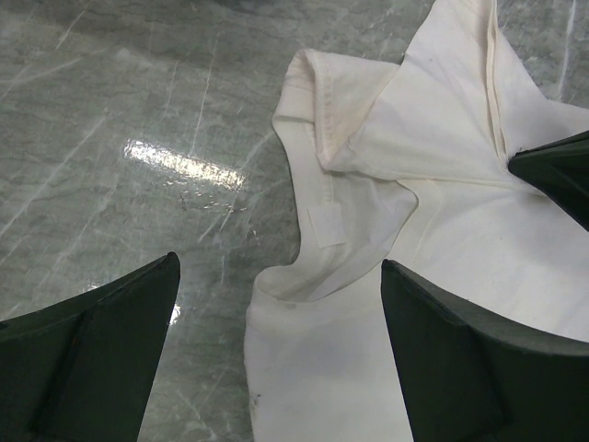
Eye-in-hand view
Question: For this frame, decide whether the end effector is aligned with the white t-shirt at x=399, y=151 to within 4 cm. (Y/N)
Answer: N

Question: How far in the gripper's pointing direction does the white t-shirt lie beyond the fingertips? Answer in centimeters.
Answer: ~11.7 cm

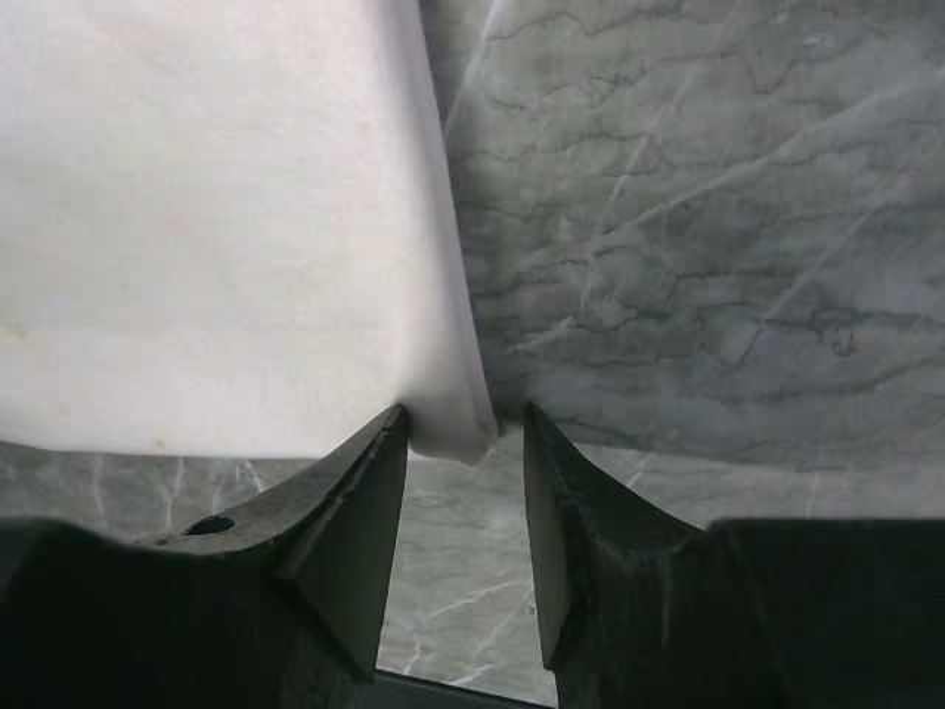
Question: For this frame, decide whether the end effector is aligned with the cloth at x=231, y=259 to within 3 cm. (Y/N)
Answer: N

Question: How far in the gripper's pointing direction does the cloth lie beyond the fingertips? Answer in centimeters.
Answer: ~1.7 cm

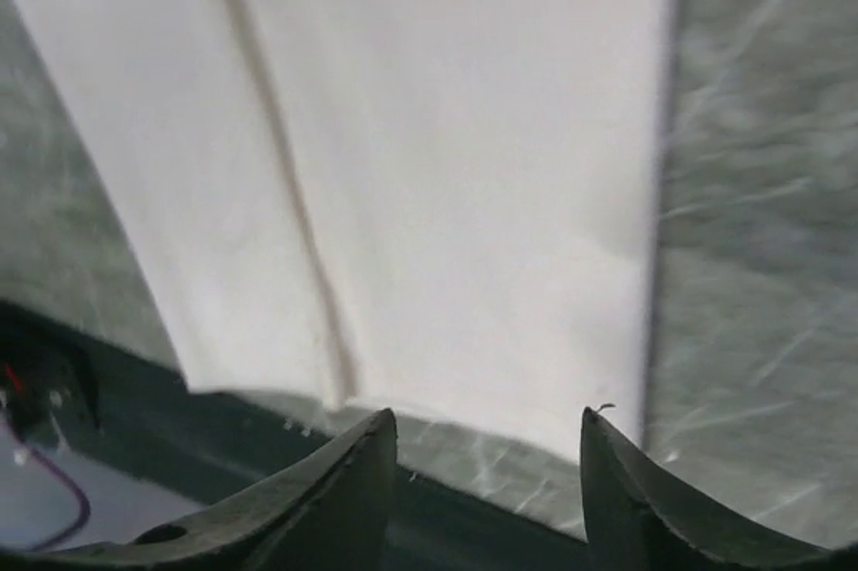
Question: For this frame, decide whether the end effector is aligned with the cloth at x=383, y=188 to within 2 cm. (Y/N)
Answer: N

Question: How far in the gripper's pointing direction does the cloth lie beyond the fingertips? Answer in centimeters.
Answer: ~11.1 cm

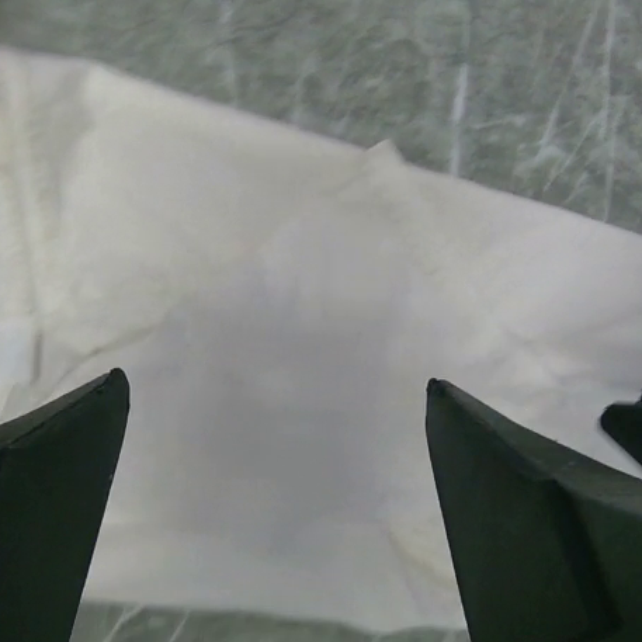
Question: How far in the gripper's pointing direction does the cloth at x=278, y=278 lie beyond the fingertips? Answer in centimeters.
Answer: ~11.3 cm

